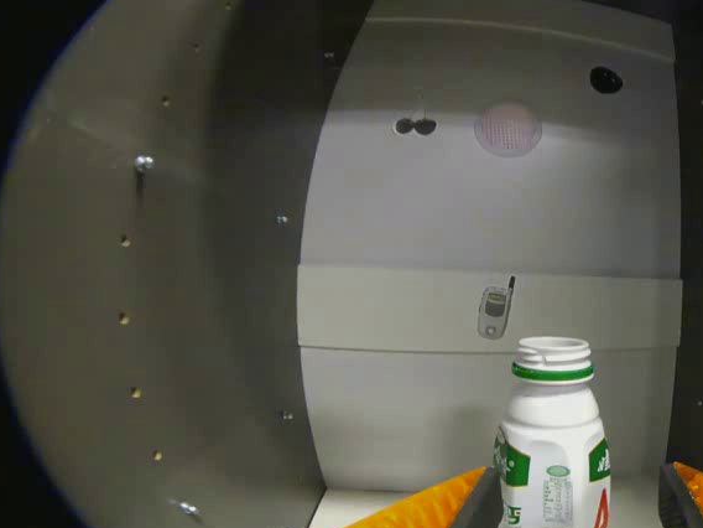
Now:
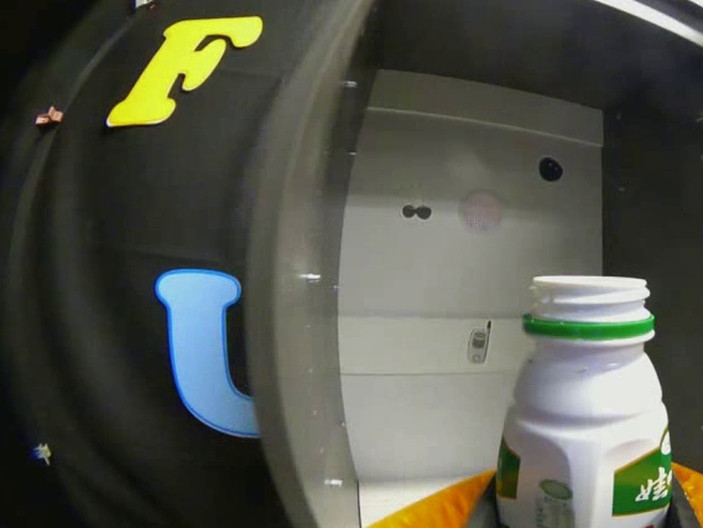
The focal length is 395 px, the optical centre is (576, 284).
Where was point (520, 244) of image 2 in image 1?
[563, 171]
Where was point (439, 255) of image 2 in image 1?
[448, 182]
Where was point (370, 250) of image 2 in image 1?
[349, 176]
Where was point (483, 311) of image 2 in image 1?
[505, 261]
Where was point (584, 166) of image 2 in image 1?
[652, 79]
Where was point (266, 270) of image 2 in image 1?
moved
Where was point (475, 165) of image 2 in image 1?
[502, 71]
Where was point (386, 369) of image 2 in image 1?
[362, 342]
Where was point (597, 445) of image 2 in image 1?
moved
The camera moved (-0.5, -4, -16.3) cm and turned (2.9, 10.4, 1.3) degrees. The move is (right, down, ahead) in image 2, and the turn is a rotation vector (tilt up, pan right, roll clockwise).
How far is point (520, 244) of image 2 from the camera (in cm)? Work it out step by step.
Same point in image 1: (563, 171)
Lens distortion: too large to triangulate
Depth by eye ≈ 50.9 cm
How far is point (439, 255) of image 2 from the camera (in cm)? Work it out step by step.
Same point in image 1: (448, 182)
Lens distortion: too large to triangulate
Depth by eye ≈ 45.8 cm
